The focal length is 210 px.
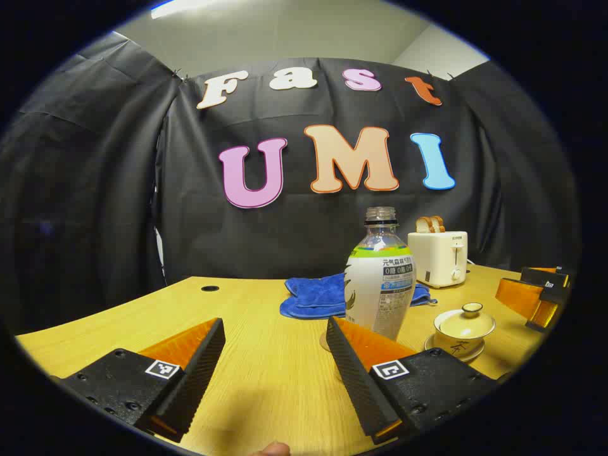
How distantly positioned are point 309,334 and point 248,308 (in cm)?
15.7

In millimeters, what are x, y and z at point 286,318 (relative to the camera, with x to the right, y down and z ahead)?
(-27, 182, 327)

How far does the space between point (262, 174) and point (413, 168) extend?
0.617m

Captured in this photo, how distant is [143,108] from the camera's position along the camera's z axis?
0.490m

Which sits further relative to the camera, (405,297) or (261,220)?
(261,220)

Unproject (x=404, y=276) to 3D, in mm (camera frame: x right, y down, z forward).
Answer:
(80, 42, 141)

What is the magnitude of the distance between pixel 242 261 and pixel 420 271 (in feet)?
1.875

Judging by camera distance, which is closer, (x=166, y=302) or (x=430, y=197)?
(x=166, y=302)

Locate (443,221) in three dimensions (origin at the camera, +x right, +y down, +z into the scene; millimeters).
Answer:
(600, -31, 717)

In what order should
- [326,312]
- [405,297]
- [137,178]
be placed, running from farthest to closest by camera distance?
[137,178] > [326,312] > [405,297]

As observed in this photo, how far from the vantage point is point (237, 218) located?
66.8 cm

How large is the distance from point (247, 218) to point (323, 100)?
0.657m

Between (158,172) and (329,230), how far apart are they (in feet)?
2.313

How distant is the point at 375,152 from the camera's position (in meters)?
0.715

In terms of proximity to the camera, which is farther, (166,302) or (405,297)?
(166,302)

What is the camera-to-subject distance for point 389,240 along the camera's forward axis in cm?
15.5

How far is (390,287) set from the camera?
14.1 centimetres

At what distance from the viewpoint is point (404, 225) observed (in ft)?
2.374

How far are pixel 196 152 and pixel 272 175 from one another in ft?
1.073

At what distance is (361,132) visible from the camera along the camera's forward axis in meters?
0.714

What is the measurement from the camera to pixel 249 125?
69.3 centimetres

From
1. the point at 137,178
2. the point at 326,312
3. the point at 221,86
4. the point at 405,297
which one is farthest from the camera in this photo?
the point at 221,86

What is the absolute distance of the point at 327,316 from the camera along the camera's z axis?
0.321 metres
